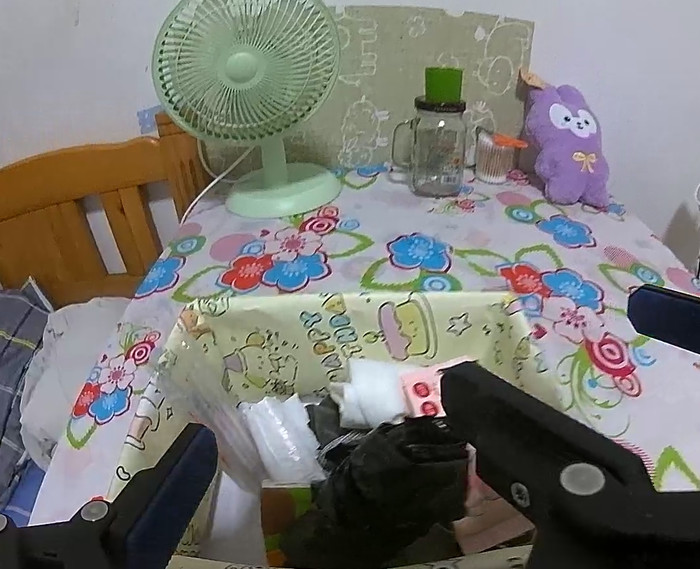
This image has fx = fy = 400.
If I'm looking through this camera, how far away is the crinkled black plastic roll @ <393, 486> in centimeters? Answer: 12.5 cm
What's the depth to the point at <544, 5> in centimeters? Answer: 49.6 cm
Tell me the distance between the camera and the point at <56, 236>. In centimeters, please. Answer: 69.4 cm
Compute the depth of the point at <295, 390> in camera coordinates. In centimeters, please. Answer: 24.4 cm
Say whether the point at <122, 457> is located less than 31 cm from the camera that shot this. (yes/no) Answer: Yes
